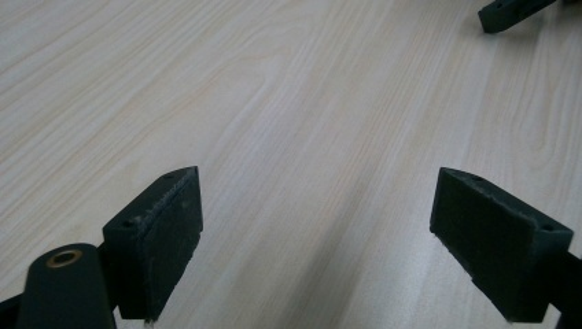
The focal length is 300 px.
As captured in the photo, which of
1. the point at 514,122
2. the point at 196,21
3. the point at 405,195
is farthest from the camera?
the point at 196,21

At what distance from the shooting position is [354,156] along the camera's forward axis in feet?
0.533

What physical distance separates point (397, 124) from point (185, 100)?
125mm

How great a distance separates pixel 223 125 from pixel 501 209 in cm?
13.6

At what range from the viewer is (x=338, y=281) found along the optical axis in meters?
0.133

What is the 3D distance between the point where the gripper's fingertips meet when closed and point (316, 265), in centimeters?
4.5

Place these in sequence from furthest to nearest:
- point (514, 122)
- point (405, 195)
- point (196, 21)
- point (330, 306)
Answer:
point (196, 21) → point (514, 122) → point (405, 195) → point (330, 306)

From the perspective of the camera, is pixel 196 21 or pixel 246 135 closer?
pixel 246 135

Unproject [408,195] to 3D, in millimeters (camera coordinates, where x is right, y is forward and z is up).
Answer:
(60, 153, -16)

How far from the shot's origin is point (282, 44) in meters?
0.200

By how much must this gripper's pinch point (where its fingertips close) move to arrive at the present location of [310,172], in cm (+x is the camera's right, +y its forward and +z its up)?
(0.1, 4.4, 0.4)

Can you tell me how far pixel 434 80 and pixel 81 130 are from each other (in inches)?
8.37

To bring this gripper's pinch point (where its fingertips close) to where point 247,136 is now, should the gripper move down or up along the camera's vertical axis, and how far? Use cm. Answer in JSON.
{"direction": "up", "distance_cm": 2.3}

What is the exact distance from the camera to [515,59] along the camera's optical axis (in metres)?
0.202

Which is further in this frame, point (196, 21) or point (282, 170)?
point (196, 21)

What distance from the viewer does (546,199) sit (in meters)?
0.155

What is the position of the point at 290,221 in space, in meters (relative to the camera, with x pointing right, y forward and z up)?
(0.000, 0.145, -0.027)

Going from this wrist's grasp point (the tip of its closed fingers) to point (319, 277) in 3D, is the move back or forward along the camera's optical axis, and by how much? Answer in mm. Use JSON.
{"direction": "forward", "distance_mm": 20}

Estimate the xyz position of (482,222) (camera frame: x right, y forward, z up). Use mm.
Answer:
(48, 75, -15)

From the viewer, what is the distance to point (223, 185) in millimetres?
152

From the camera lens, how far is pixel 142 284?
0.064 m

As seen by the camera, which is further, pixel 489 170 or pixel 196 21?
pixel 196 21

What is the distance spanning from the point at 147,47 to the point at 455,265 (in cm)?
21.9

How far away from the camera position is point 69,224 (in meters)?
0.140

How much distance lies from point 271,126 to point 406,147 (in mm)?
77

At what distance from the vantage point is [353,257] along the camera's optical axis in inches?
5.44

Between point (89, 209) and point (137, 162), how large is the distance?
31mm
